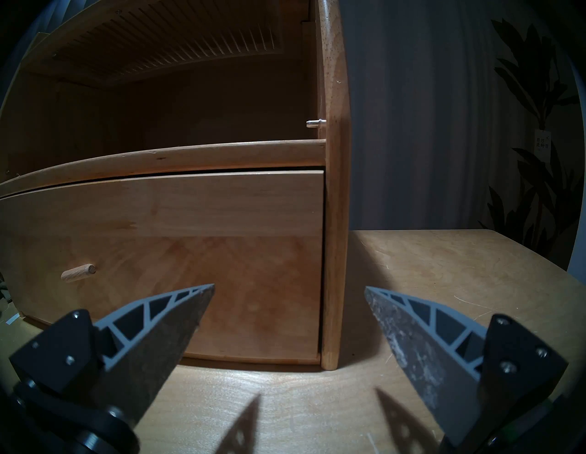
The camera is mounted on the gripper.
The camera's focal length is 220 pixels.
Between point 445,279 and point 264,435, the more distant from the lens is point 445,279.
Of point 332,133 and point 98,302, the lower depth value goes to point 332,133.
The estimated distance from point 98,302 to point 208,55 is 13.5 inches.
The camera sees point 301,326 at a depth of 6.1 inches.
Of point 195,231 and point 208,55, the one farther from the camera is point 208,55.
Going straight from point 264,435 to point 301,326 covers 2.9 inches.
